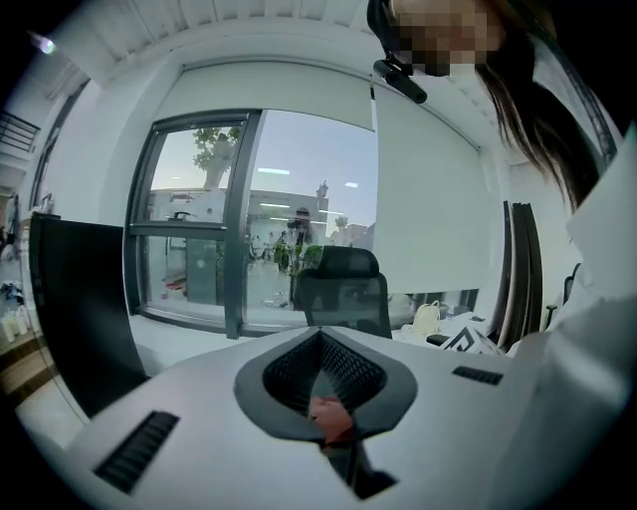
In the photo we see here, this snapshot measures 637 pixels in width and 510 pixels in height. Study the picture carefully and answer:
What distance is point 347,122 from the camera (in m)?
0.88

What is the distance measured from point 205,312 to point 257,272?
53.8 cm

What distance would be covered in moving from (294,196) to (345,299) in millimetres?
692

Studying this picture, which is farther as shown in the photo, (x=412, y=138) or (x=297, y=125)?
(x=412, y=138)

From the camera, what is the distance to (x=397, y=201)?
0.97 m

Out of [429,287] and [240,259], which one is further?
[429,287]

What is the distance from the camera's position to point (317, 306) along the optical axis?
2.300 ft

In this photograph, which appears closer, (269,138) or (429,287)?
(269,138)

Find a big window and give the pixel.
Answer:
(198, 198)

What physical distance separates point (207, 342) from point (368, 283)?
3.544 ft

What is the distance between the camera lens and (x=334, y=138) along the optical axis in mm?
903

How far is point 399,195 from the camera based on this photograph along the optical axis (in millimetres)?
973

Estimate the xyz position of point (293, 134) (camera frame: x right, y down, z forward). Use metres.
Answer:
(-0.175, -0.813, 0.866)

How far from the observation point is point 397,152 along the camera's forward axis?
95.5 cm

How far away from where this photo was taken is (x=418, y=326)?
3.492 feet

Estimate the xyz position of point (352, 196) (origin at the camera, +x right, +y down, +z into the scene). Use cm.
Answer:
(22.9, -38.4, 96.4)

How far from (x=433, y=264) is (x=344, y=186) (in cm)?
95.5

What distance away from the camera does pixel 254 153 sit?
0.84 metres
